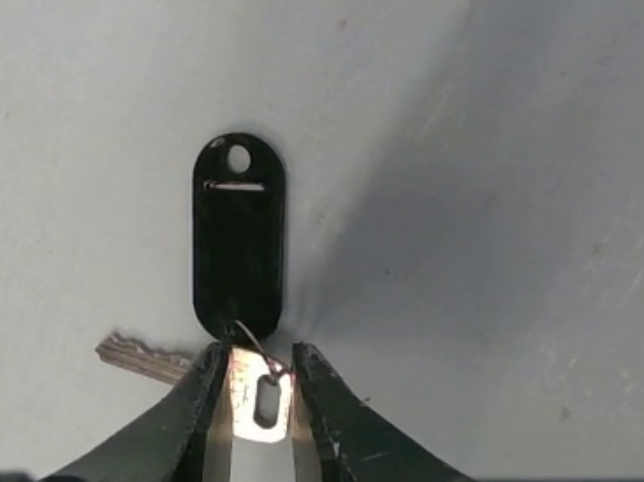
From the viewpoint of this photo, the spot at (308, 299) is 15.7cm away.
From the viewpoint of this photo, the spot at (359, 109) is 14.8cm away.
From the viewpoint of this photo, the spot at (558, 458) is 14.8cm away.
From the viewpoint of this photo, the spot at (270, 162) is 15.3cm away.
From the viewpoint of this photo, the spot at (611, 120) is 13.6cm away.
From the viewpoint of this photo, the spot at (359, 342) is 15.6cm away.
